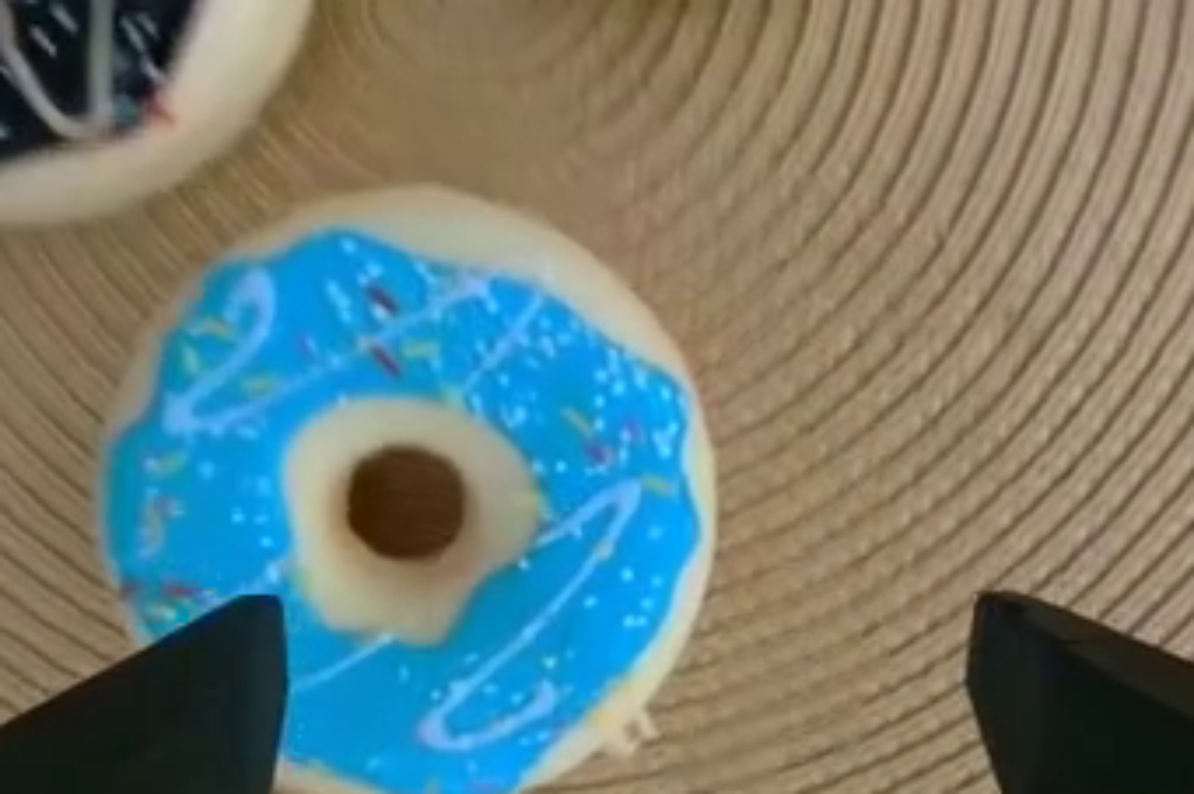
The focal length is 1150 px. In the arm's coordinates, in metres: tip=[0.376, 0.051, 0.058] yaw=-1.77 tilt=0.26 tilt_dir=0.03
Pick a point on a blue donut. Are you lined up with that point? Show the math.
Blue donut: pixel (330, 323)
Spot straight below the gripper: (650, 589)
Gap right in the picture ~ -0.038 m
Gap up in the picture ~ 0.031 m
Picture right, in the arm's axes = (cos(yaw), sin(yaw)) = (cos(-1.77), sin(-1.77)) = (-0.198, -0.980)
Picture up, in the arm's axes = (-sin(yaw), cos(yaw)) = (0.980, -0.198)
Move = gap right * picture right + gap up * picture up = -0.038 * (-0.198, -0.980) + 0.031 * (0.980, -0.198) = (0.038, 0.031) m
New position = tip + move = (0.376, 0.051) + (0.038, 0.031) = (0.414, 0.082) m
Length of the move = sqrt(0.038**2 + 0.031**2) = 0.049 m
Lined up (within 0.02 m)? 0.049 >= 0.02, so no
